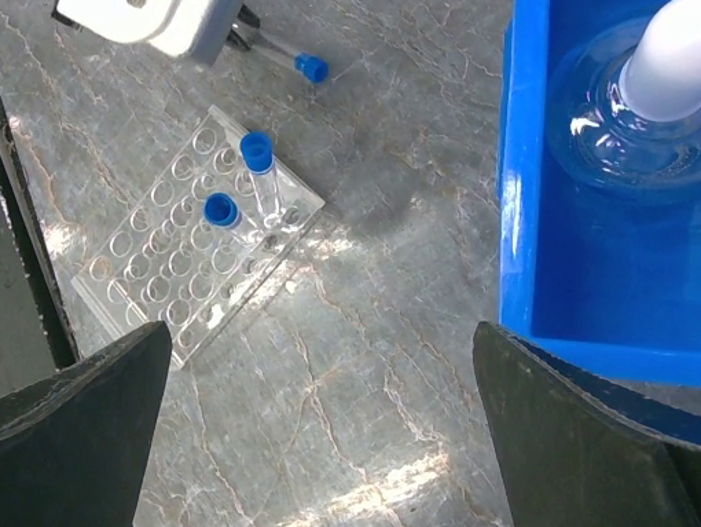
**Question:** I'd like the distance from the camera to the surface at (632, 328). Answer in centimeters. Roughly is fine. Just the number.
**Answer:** 25

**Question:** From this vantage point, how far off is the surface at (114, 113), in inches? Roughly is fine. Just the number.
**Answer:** 14

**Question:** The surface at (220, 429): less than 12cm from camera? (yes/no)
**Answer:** no

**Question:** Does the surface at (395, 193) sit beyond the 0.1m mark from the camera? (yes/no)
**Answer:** yes

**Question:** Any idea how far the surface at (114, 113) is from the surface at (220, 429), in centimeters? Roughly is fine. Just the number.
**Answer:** 22

